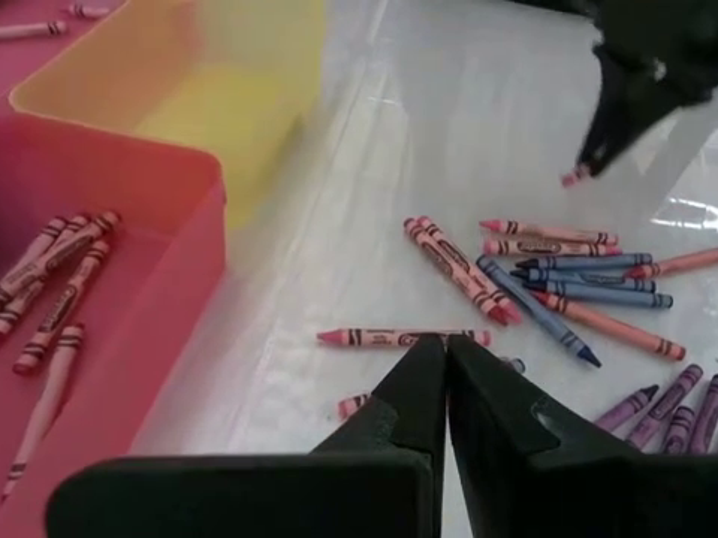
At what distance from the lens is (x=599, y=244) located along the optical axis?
1.016 ft

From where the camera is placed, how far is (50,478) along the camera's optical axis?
165mm

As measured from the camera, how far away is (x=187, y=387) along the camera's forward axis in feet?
0.79

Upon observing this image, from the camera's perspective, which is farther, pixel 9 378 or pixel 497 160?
pixel 497 160

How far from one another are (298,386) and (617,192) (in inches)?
11.15

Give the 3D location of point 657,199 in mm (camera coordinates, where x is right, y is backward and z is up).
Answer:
(232, -358, 54)

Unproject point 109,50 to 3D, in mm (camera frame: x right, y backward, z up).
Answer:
(-158, -320, 139)

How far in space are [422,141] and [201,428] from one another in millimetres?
263

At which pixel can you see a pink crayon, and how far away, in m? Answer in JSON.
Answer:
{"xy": [380, 336], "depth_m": 0.261}

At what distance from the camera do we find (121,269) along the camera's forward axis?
0.28 meters

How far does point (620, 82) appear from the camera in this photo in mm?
278

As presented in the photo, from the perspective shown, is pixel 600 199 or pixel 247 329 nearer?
pixel 247 329

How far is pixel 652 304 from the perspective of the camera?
28.2 cm

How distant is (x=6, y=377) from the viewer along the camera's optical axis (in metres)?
0.24

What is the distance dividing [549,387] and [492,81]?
31.6 cm

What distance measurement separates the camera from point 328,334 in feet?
0.85

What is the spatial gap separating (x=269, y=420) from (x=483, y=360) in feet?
0.55

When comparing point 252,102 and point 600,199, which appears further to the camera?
point 252,102
